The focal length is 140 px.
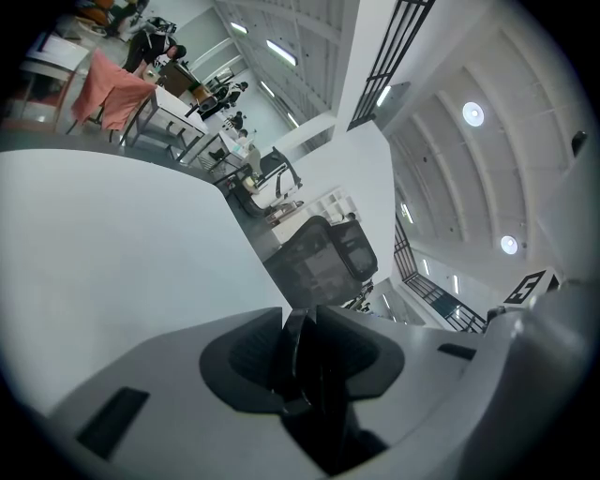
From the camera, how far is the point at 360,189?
3.27 meters

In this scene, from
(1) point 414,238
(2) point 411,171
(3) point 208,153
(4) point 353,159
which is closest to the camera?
(3) point 208,153

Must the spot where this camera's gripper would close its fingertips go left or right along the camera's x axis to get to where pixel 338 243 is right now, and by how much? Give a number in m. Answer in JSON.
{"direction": "right", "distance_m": 0.202}

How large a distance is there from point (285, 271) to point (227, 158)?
210.6 centimetres

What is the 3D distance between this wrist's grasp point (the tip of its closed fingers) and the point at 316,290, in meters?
0.68

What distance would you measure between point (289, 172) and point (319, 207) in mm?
1363

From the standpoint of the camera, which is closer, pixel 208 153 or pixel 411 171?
pixel 208 153

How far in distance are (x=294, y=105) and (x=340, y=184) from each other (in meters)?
3.92

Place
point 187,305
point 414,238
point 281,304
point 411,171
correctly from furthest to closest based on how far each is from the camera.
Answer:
point 414,238
point 411,171
point 281,304
point 187,305

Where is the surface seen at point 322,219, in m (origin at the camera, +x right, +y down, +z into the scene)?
(0.122, -0.080, 0.718)

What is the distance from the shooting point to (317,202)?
332.7 centimetres

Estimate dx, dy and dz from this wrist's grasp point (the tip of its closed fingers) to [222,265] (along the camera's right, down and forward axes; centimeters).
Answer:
(-18.4, 1.8, 19.6)

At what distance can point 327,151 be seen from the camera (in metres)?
3.26

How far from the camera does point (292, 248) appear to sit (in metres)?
0.71

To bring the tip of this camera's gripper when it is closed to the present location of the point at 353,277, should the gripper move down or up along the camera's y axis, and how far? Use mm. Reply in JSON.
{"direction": "down", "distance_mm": 178}

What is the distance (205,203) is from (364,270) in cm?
77.4

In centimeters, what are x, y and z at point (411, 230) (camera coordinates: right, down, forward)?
(658.4, -31.0, 701.4)

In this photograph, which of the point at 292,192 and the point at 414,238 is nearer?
the point at 292,192

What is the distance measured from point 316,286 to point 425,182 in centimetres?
718.2

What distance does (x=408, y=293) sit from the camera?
4.32 meters

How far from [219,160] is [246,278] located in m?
2.21

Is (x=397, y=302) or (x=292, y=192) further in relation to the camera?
(x=397, y=302)

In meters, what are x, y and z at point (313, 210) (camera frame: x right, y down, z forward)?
(0.370, -0.600, 3.351)

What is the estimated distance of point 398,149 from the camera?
511.1 cm

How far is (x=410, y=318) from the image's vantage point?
425.6 cm

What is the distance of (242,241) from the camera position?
0.42 m

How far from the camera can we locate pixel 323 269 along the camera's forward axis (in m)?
0.73
